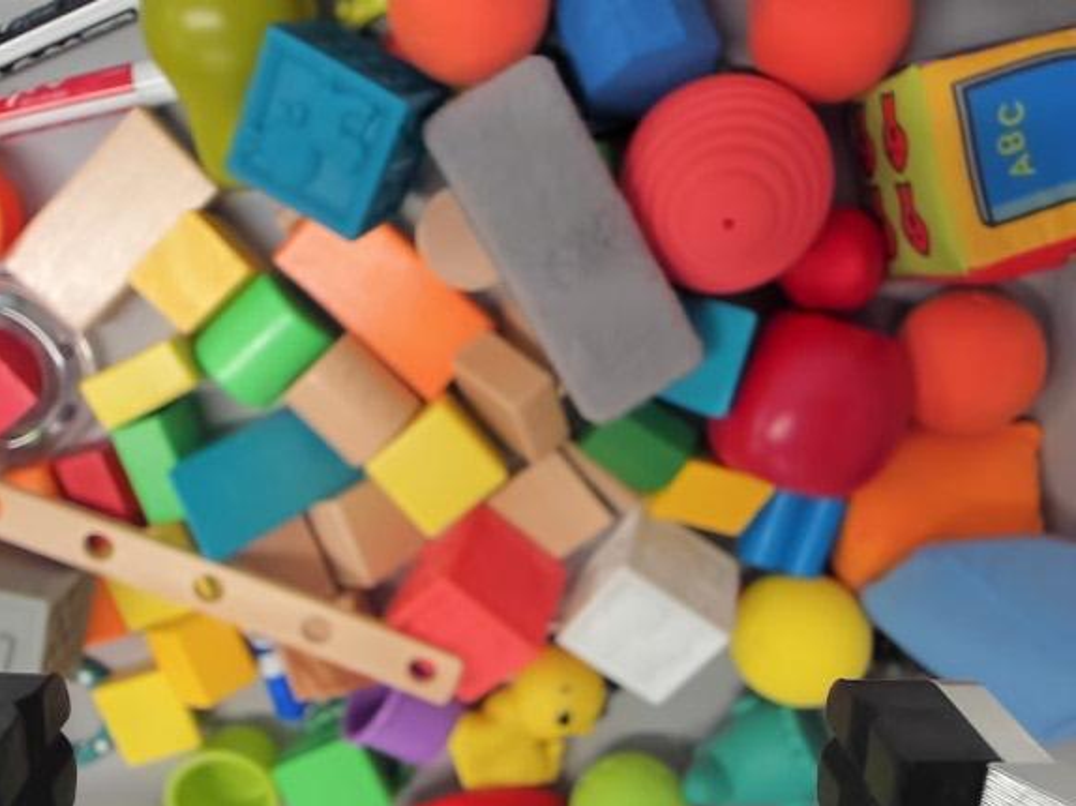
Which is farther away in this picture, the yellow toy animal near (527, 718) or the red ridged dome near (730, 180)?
The yellow toy animal is the farther one.
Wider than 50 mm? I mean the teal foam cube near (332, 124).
Yes
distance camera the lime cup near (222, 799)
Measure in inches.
The camera is 19.8 in from the lime cup near (222, 799).
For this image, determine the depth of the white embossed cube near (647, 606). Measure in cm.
40.7 cm or so.
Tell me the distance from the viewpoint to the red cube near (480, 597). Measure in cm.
The red cube near (480, 597) sits about 40.5 cm away.
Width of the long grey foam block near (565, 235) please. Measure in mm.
51 mm
